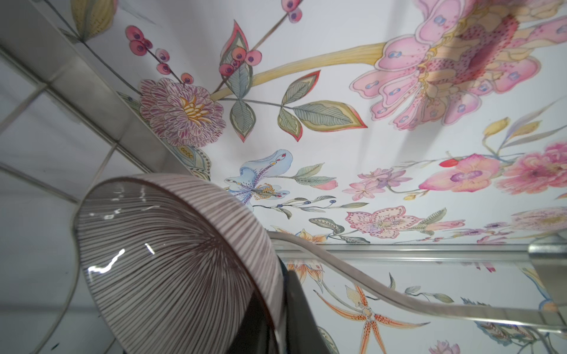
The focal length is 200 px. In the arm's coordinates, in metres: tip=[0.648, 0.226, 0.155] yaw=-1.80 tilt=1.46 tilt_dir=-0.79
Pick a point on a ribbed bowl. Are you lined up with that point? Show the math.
Ribbed bowl: pixel (171, 260)
Spot straight below the gripper: (112, 283)
Error right in the picture ≈ 0.013 m
Error up in the picture ≈ 0.012 m
Picture right, in the arm's axes = (cos(yaw), sin(yaw)) = (cos(-1.80), sin(-1.80)) = (-0.227, -0.974)
Picture up, in the arm's axes = (-sin(yaw), cos(yaw)) = (0.974, -0.227)
Move = error right * picture right + error up * picture up = 0.013 * (-0.227, -0.974) + 0.012 * (0.974, -0.227) = (0.009, -0.015) m
Goal = tip + move = (0.648, 0.226) + (0.009, -0.015) = (0.657, 0.211) m
Length of the move = sqrt(0.009^2 + (-0.015)^2) = 0.017 m
Lined up (within 0.02 m)? 0.017 < 0.02, so yes
